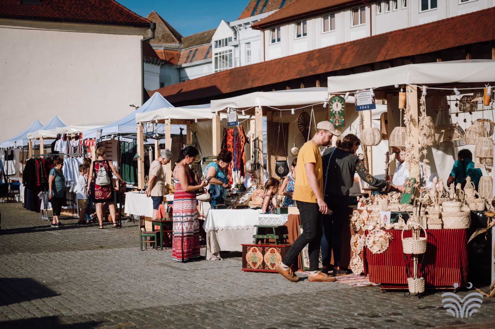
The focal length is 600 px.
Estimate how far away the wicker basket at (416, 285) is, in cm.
638.7
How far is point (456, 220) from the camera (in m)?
6.594
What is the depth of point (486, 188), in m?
8.297
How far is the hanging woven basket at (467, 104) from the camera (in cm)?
1032.0
